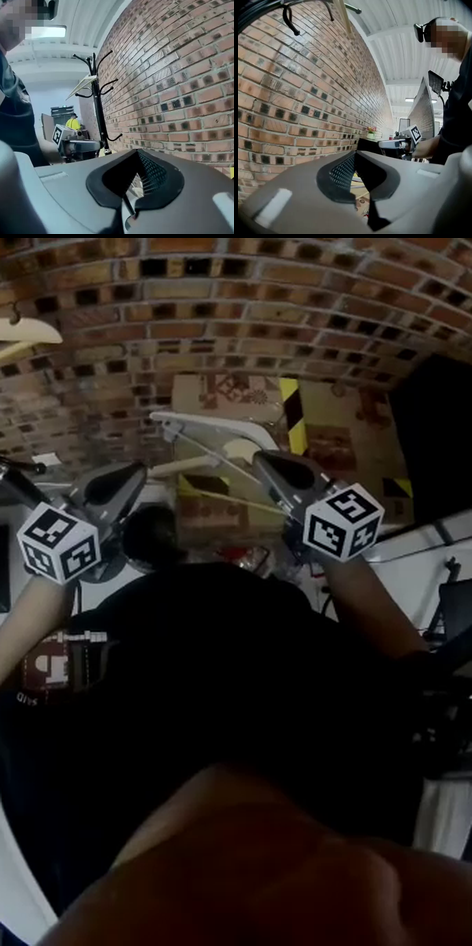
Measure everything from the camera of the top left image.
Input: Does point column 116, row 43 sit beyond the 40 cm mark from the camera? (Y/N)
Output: Y
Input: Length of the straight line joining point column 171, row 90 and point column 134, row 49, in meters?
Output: That's roughly 0.479 m.
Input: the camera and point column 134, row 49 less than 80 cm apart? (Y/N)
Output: Y
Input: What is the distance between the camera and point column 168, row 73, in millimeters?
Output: Looks like 336 mm.
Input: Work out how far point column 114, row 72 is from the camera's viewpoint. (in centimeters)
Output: Around 86.1 cm.
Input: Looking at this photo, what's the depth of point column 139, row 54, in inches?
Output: It's 19.1 in away.
